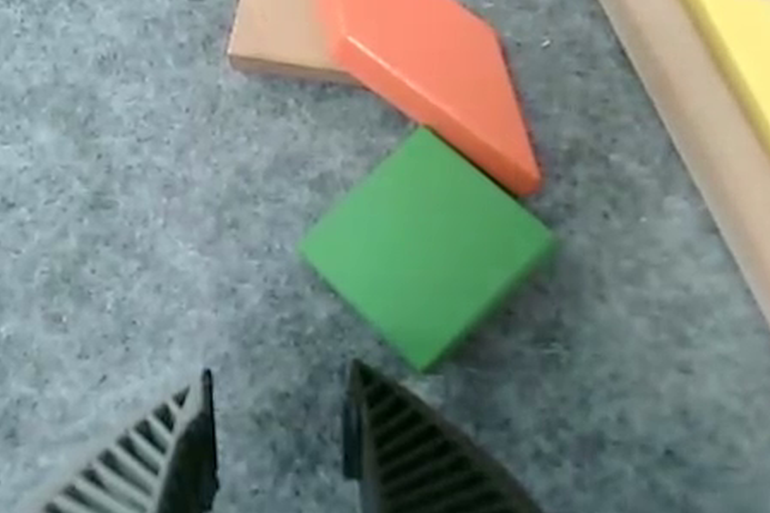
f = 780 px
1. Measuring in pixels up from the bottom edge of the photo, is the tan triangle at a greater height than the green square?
Yes.
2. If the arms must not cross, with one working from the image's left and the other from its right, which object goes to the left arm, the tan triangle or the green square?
The tan triangle.
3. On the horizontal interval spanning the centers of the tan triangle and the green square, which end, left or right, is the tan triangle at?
Left.
